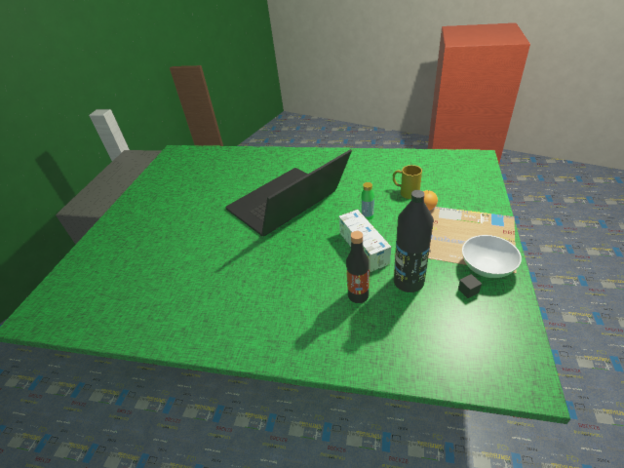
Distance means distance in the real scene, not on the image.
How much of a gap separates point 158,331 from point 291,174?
0.801 m

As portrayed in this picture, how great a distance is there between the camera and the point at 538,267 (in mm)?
2261

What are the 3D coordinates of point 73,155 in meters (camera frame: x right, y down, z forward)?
(-1.483, -0.488, 2.423)

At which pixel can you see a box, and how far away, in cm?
(370, 239), 116.7 cm

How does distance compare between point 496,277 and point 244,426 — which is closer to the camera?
point 496,277

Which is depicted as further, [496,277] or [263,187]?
[263,187]

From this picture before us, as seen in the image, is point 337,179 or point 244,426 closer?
point 337,179

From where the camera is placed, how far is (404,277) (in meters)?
1.065

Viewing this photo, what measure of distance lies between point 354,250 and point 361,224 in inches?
10.33

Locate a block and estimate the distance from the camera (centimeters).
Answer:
[469,286], 104.5 centimeters

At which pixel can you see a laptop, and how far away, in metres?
(288,197), 1.228 metres

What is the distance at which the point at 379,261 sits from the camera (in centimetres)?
115.7

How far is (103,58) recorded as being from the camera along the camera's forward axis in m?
2.414

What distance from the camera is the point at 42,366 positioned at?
207.9 cm

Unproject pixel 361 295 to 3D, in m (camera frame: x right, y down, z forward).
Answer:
(0.135, 0.169, 1.065)

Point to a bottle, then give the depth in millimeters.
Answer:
[368, 201], 1294 millimeters

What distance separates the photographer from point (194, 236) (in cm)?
137.1

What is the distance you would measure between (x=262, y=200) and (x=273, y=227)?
0.601ft

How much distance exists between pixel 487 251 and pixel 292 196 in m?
0.615

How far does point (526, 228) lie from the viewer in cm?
250.9

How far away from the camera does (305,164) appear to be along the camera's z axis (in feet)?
5.445
